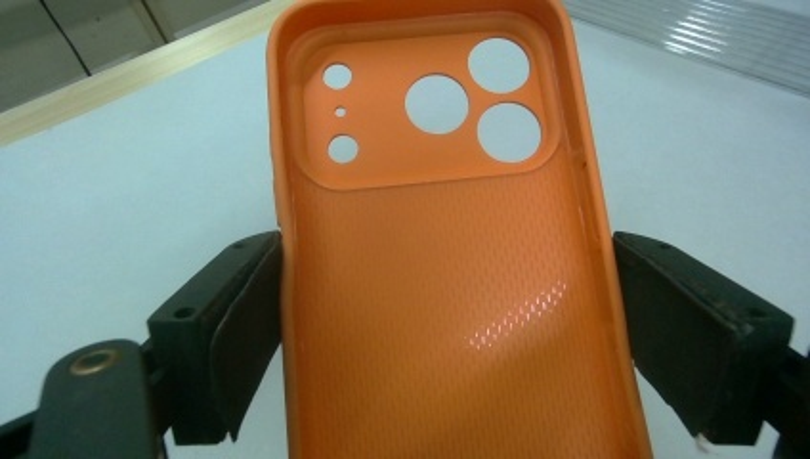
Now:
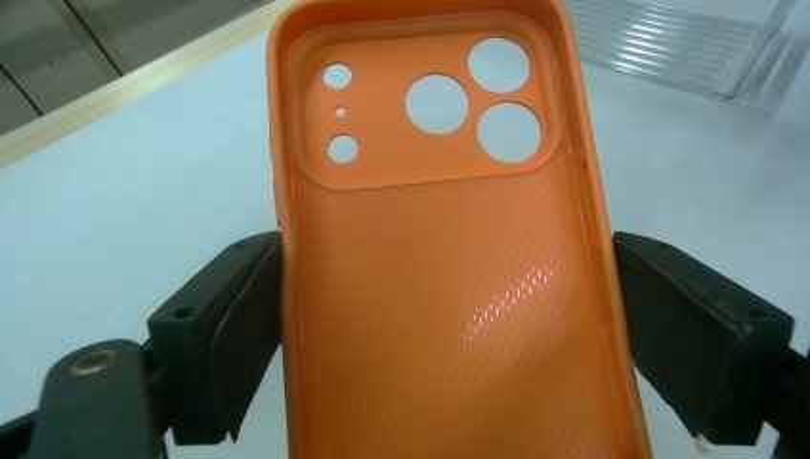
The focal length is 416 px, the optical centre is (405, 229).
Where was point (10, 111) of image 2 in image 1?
[54, 64]
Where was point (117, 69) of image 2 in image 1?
[161, 32]
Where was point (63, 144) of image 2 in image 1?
[148, 92]
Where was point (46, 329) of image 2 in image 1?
[145, 264]
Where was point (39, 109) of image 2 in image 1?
[84, 65]
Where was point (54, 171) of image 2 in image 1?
[141, 116]
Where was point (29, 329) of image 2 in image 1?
[129, 262]
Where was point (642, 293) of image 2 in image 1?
on the gripper
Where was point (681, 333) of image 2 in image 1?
on the gripper
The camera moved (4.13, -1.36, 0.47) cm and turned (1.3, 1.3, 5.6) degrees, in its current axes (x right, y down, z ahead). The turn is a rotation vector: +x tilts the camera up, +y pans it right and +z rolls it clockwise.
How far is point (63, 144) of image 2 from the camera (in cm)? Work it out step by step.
In image 1: (148, 92)
Lens distortion: small
Corrected for the turn = (148, 92) rotated by (-1.3, -1.3, -5.6) degrees = (125, 127)
Disparity in x = 125 - 63 = 62 px
Pixels from centre = 125 - 405 = -280 px
Depth = (focal length × move right - pixels from centre × move ahead) / disparity = (416 × 4.13 - (-280) × 0.47) / 62 = (1718.08 - (-131.6)) / 62 = 1849.68 / 62 = 29.8 cm
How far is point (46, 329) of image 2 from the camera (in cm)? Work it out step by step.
In image 1: (145, 264)
Lens distortion: small
Corrected for the turn = (145, 264) rotated by (-1.3, -1.3, -5.6) degrees = (136, 300)
Disparity in x = 136 - 46 = 90 px
Pixels from centre = 136 - 405 = -269 px
Depth = (focal length × move right - pixels from centre × move ahead) / disparity = (416 × 4.13 - (-269) × 0.47) / 90 = (1718.08 - (-126.43)) / 90 = 1844.51 / 90 = 20.5 cm
